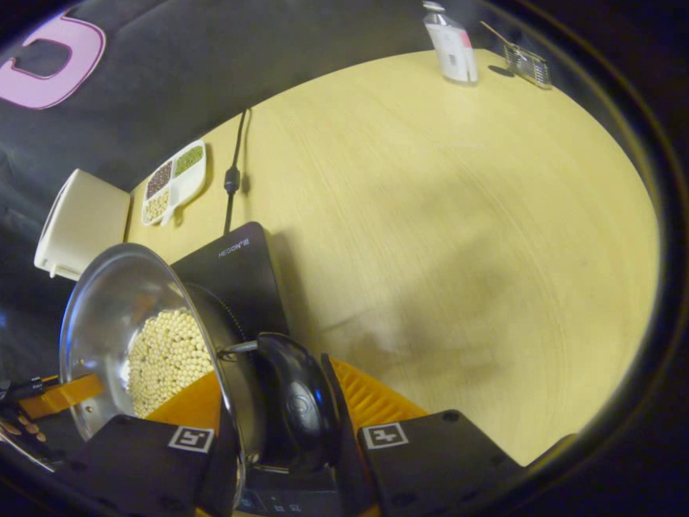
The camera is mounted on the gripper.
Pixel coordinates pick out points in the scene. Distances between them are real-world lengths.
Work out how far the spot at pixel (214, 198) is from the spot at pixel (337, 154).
Approx. 18.4 centimeters

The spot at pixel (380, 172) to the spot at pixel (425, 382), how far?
Approx. 23.3 centimeters

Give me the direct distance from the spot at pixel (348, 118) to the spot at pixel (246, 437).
Approx. 38.6 centimeters

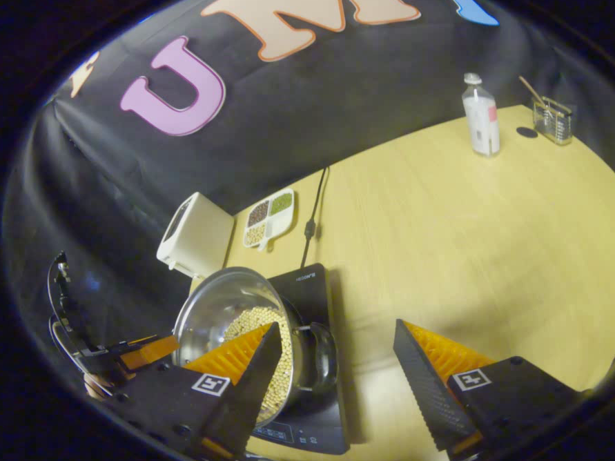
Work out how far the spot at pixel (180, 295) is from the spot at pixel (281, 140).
Approx. 65.4 centimeters

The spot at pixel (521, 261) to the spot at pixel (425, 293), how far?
Approx. 15.2 centimeters

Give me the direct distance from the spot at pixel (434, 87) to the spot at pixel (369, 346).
Approx. 59.8 centimeters

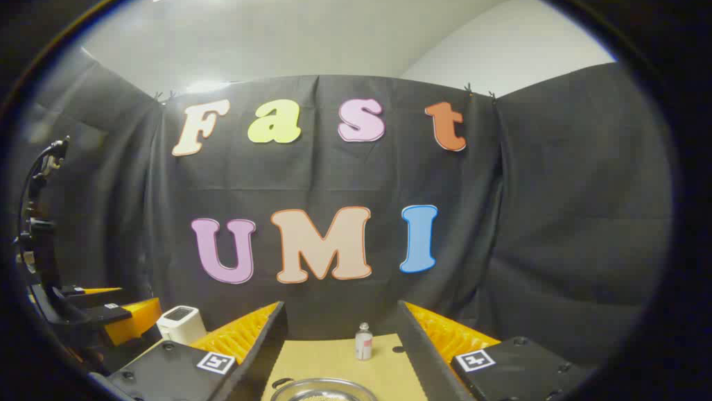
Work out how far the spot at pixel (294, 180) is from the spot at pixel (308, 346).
Approx. 77.4 centimeters

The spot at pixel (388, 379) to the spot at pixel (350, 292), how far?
Approx. 42.0 centimeters

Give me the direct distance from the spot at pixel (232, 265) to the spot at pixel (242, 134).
Approx. 62.3 centimeters

